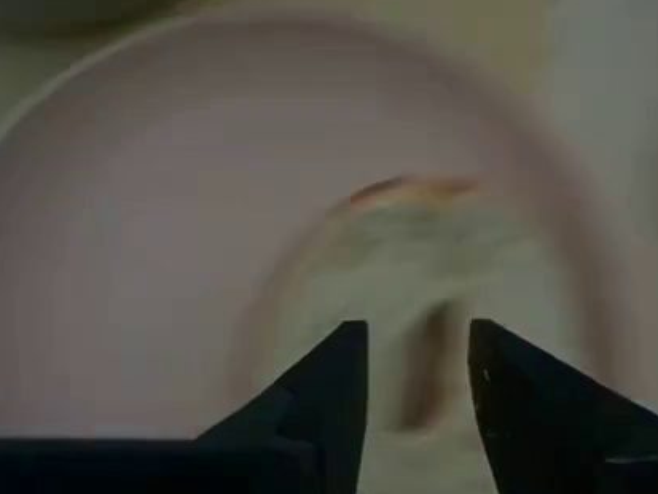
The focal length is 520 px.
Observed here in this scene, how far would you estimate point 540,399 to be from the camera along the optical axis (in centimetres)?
6.9

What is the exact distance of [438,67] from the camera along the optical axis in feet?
0.628

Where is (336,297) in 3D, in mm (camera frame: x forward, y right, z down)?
(165, 3, 16)

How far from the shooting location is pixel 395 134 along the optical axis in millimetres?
181

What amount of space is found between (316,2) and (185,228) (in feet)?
0.325

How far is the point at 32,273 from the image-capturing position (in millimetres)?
164

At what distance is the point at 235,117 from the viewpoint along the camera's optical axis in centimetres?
18.0

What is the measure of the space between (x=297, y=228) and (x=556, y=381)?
0.362ft

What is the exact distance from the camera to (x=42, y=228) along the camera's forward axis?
16.8 cm

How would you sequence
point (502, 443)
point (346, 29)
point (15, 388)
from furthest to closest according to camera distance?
point (346, 29)
point (15, 388)
point (502, 443)

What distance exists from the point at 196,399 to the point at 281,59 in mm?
118

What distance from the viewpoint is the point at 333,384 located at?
74mm

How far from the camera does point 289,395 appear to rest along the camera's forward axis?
7.1 centimetres

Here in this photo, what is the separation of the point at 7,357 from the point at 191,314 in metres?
0.053

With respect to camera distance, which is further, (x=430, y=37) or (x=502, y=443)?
(x=430, y=37)

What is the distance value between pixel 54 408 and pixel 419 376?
108 mm

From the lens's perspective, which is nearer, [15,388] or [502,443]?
[502,443]

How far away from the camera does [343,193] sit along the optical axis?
0.174 metres

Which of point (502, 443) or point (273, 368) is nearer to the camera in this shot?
point (502, 443)

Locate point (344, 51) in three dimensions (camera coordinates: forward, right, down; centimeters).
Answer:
(19.0, 0.6, -7.1)

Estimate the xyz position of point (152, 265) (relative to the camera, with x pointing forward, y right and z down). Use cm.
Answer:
(16.6, -5.4, 0.6)

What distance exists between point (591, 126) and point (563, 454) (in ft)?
0.534

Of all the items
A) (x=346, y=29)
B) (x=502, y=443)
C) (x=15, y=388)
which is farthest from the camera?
(x=346, y=29)
